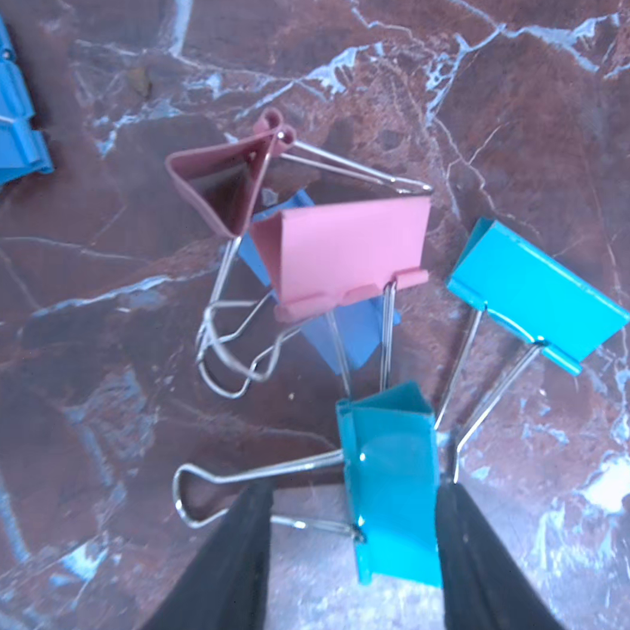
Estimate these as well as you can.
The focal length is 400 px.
How wide should I open the fingers to get around the pink clip near (332, 251) (inches)? Number only. 1.0
Need depth of the pink clip near (332, 251) from the camera. Answer in inches. Number only. 4.0
